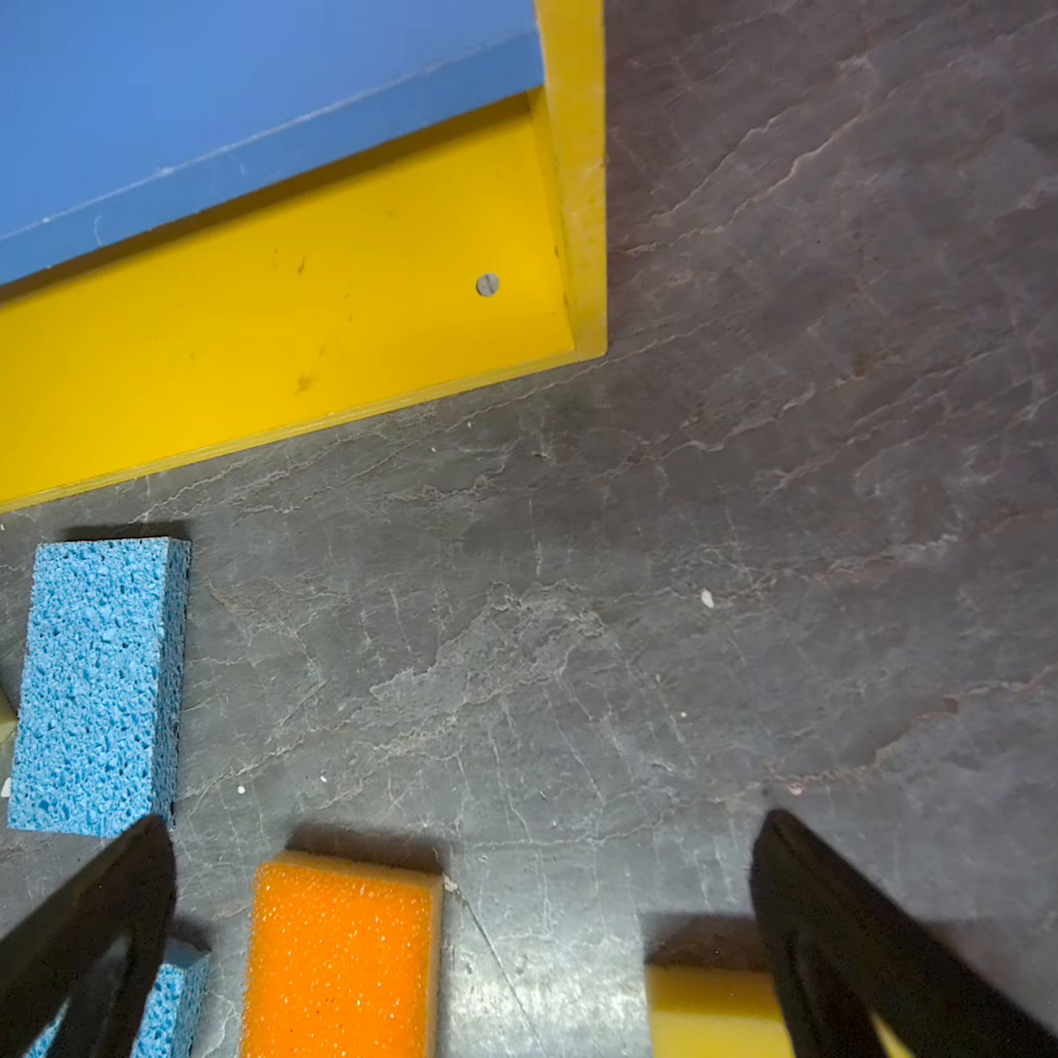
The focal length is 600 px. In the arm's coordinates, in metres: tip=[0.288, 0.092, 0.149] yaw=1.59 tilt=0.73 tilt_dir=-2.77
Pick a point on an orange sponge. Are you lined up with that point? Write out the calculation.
Orange sponge: pixel (342, 953)
Spot straight below the gripper: (555, 737)
Gap right in the image ≈ -0.075 m
Gap up in the image ≈ -0.069 m
Image right, in the arm's axes = (cos(yaw), sin(yaw)) = (cos(1.59), sin(1.59)) = (-0.019, 1.000)
Image up, in the arm's axes = (-sin(yaw), cos(yaw)) = (-1.000, -0.019)
Move = gap right * image right + gap up * image up = -0.075 * (-0.019, 1.000) + (-0.069) * (-1.000, -0.019) = (0.070, -0.074) m
Target = tip + move = (0.288, 0.092) + (0.070, -0.074) = (0.358, 0.018) m
Distance to move = sqrt(0.070^2 + (-0.074)^2) = 0.102 m
Lined up (within 0.02 m)? 0.102 >= 0.02, so no
